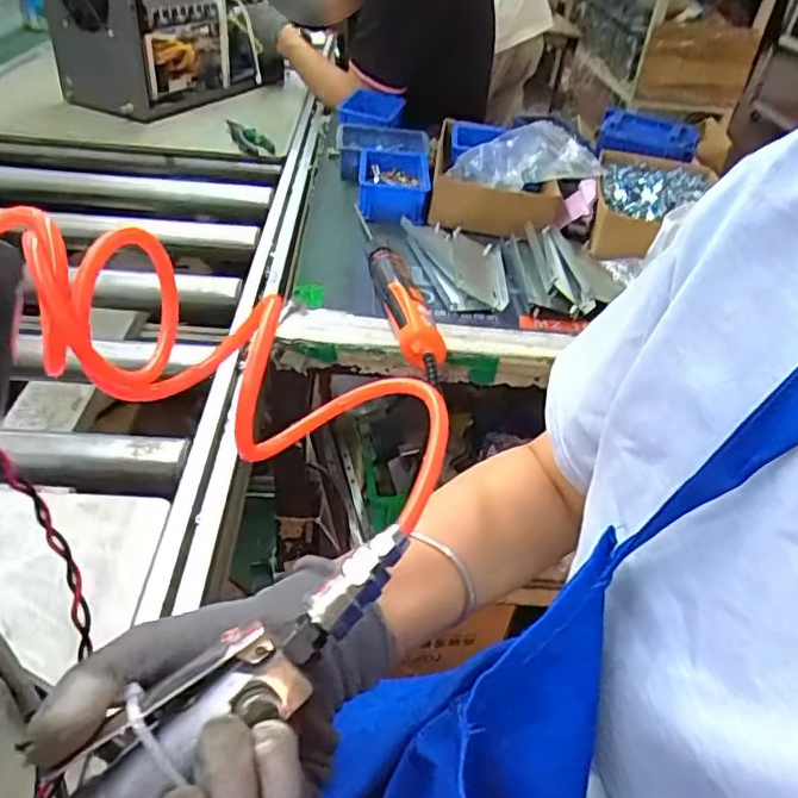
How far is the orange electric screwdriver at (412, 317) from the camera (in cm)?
71.6
